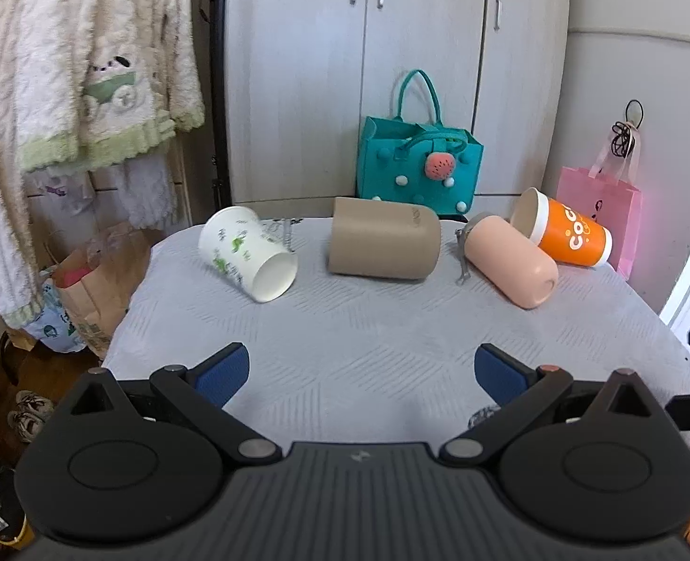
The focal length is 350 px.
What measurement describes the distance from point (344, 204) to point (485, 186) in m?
0.899

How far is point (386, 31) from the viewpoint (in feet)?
2.389

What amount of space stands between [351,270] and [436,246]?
0.276ft

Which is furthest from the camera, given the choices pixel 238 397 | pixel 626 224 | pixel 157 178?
pixel 157 178

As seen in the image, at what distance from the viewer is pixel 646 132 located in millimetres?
598

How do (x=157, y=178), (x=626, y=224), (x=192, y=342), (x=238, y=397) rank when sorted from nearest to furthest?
(x=238, y=397) → (x=192, y=342) → (x=626, y=224) → (x=157, y=178)

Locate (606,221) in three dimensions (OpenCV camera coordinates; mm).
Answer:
(696, -148, 737)

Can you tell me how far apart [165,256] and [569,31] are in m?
1.324

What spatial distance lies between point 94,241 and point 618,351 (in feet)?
3.782

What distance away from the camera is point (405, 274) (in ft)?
1.100

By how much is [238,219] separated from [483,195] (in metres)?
0.970

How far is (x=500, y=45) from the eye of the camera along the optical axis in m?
0.779

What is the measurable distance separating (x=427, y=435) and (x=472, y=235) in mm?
225

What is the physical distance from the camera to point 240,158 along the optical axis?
0.866 m

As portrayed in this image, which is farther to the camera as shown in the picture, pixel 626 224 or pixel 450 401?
pixel 626 224

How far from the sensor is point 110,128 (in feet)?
1.541

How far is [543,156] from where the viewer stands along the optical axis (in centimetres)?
102.8

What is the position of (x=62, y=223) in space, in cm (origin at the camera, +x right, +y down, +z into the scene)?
(-101.6, -18.5, 94.3)

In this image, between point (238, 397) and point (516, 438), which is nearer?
point (516, 438)

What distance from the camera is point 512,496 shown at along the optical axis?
0.045 metres

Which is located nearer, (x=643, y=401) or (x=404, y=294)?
(x=643, y=401)

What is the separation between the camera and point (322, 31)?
0.707 m

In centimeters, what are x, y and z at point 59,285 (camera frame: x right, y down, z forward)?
(-78.2, 2.5, 72.6)
